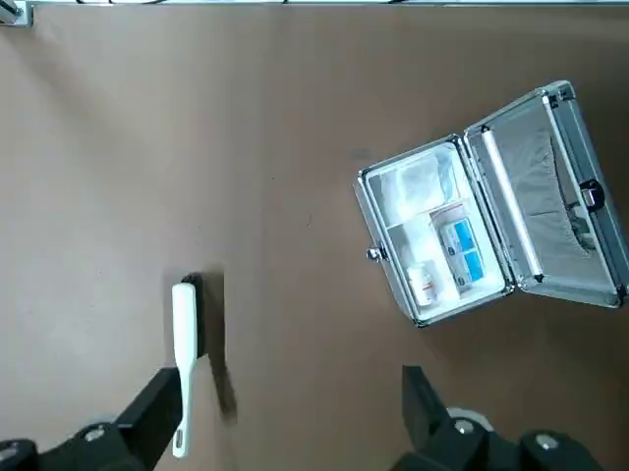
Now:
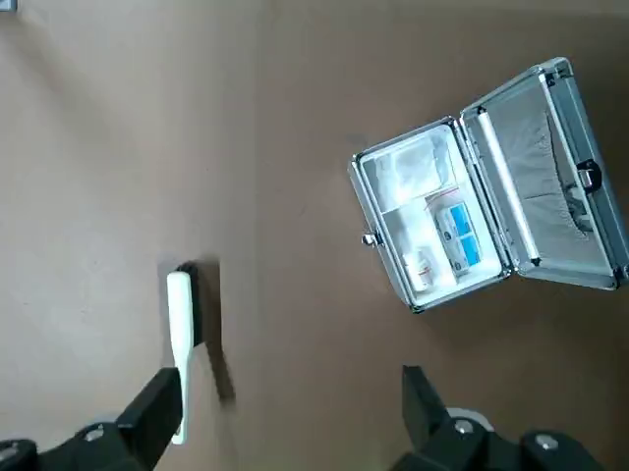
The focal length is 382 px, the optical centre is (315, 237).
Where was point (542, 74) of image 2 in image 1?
[545, 96]
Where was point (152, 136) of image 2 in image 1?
[161, 149]
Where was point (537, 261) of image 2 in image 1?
[540, 277]
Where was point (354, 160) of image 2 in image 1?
[360, 176]
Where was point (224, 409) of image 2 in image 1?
[226, 421]
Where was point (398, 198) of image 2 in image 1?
[403, 214]
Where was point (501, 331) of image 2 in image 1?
[504, 346]
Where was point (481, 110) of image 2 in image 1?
[484, 128]
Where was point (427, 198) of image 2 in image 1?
[431, 214]
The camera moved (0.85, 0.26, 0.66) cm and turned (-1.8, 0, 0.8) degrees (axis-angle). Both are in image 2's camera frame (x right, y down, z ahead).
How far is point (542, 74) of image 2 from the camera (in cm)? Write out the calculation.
Match in image 1: (545, 96)
Lens distortion: small
With the camera's turn undone = (545, 96) rotated by (1.8, 0, -0.8) degrees = (546, 79)
Shift in y = 79 − 74 = 5 px, too small to triangulate
Depth ≈ 38.3 cm
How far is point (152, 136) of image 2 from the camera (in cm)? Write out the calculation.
Match in image 1: (161, 149)
Lens distortion: small
With the camera's turn undone = (161, 149) rotated by (1.8, 0, -0.8) degrees = (159, 138)
Shift in x = 159 − 152 = 7 px, too small to triangulate
Depth ≈ 65.9 cm
